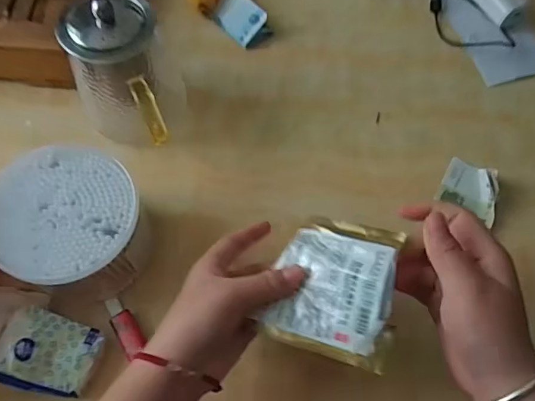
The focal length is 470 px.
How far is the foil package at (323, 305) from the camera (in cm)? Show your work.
Edge pixels: (353, 223), (317, 354)
Physical span ≈ 9.5 cm
Span in the image = √((353 − 317)² + (354 − 223)²) = 136 px
Distance = focal length × physical span / span in the image = 470 × 9.5 / 136 = 32.8 cm
